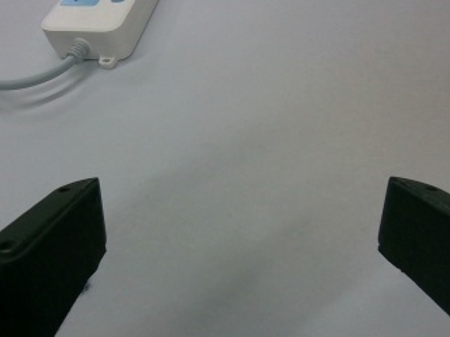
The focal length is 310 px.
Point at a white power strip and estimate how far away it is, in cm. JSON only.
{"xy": [104, 23], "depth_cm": 23.7}
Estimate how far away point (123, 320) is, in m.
0.14
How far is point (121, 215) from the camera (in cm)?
17.5
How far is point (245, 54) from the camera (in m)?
0.25
